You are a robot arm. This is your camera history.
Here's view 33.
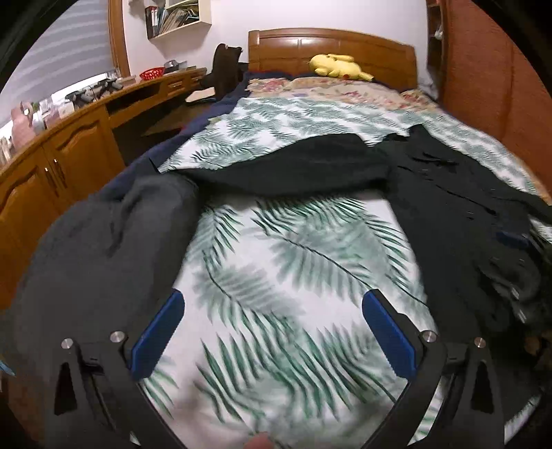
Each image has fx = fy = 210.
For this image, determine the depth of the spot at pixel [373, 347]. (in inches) about 5.5 in
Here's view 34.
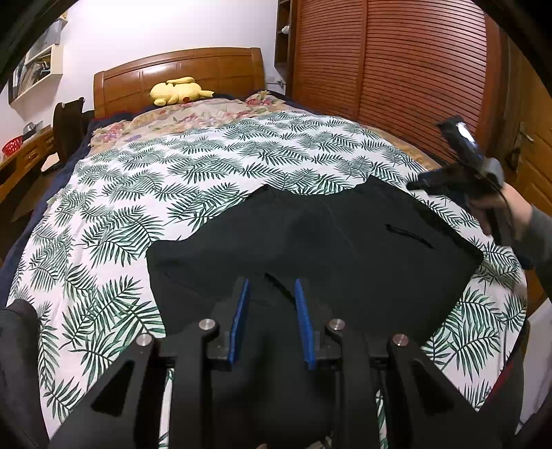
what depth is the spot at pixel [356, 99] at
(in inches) about 36.8 in
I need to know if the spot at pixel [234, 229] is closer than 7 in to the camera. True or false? false
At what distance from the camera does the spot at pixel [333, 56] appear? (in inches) about 36.9 in
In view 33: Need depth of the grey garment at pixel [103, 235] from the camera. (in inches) about 7.5 in
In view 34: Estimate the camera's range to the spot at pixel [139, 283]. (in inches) about 9.4 in
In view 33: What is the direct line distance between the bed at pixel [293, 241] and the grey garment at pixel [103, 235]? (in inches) about 9.0 in
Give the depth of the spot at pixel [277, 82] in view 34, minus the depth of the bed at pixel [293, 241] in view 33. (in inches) 57.3 in
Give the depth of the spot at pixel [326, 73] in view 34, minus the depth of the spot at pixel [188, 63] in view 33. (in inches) -14.7 in
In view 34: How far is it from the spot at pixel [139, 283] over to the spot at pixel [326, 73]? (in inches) about 56.2 in
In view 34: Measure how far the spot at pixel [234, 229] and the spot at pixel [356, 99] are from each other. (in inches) about 42.6 in
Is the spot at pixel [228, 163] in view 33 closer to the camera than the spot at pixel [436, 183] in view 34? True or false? false
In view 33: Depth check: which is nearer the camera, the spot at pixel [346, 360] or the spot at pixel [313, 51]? the spot at pixel [346, 360]
